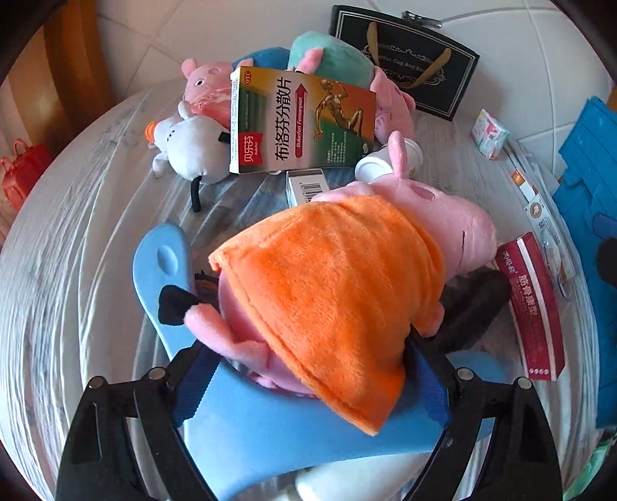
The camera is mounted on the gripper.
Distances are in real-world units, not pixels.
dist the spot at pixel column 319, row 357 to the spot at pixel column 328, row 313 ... 0.015 m.
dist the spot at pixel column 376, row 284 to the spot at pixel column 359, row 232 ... 0.022 m.
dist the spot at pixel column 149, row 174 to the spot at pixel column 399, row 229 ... 0.280 m.
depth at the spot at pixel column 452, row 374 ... 0.068 m.
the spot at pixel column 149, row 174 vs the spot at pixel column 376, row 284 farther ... The spot at pixel column 149, row 174.
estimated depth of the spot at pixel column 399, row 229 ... 0.097 m.
